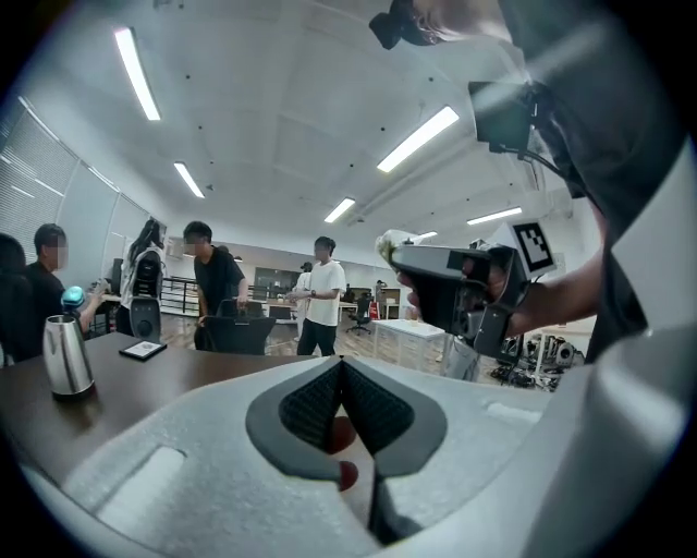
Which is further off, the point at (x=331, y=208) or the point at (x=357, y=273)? The point at (x=357, y=273).
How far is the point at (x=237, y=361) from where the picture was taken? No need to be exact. 2 ft.
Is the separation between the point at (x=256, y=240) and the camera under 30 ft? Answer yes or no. Yes.
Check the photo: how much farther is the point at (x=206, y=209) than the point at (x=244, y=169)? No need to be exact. 2 ft.
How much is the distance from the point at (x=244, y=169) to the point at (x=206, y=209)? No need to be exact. 6 ft.
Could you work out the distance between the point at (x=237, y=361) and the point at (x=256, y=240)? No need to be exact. 15 ft.
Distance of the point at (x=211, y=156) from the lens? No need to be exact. 8 ft.
